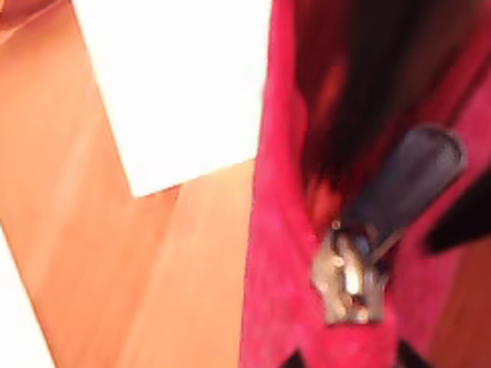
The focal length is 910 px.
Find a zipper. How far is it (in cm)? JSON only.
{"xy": [425, 161], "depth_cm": 12.2}
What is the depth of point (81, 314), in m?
0.34
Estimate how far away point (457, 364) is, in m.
0.32
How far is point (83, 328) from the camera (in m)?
0.34
